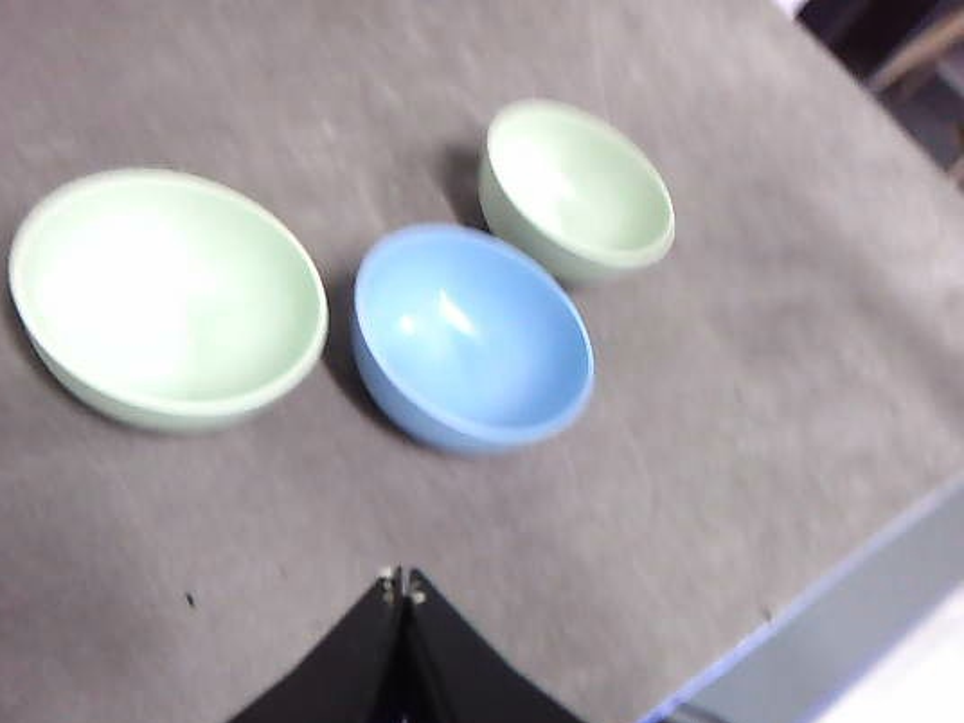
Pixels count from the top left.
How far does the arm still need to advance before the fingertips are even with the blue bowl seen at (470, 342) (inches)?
roughly 14.2 inches
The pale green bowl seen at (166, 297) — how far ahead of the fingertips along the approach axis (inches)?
roughly 12.3 inches
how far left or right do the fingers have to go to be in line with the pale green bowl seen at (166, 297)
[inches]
left: 4.8 inches
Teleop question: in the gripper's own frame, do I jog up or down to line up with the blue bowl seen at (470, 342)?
down
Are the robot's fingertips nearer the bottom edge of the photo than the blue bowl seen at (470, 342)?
yes
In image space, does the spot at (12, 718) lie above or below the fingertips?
below
